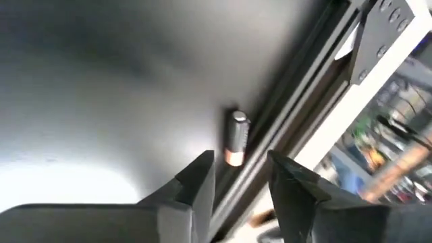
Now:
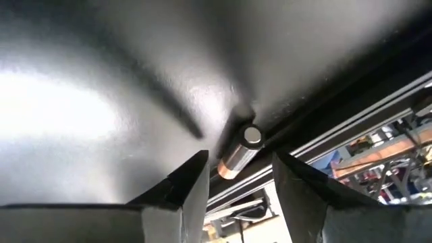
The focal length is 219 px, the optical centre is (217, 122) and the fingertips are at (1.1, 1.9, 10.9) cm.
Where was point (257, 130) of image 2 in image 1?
[241, 112]
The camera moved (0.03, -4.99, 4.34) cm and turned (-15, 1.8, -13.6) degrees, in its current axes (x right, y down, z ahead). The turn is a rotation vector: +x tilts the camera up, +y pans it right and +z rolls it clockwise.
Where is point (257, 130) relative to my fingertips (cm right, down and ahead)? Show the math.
In image 1: (241, 112)
Lens distortion: small
Without the rotation = (241, 112) rotated by (15, -1.8, 13.6) degrees = (244, 59)
Disparity in y = 59 - 130 = -71 px
Pixels from centre = 59 - 122 = -63 px
Depth = (focal length * move down - pixels from centre * move ahead) / disparity = (219 * (-4.99) - (-63) * 4.34) / (-71) = (-1092.81 - (-273.42)) / (-71) = -819.39 / (-71) = 11.5 cm
Right of the camera = (x - centre x) * depth / focal length = (257 - 217) * 11.5 / 219 = 2.1 cm
Down from the camera = (y - centre y) * depth / focal length = (130 - 122) * 11.5 / 219 = 0.4 cm
From the fingertips = (right, down, depth) - fingertips = (2.1, 0.4, 11.5) - (1.1, 1.9, 10.9) = (1.0, -1.5, 0.6) cm
Between the fingers? maybe
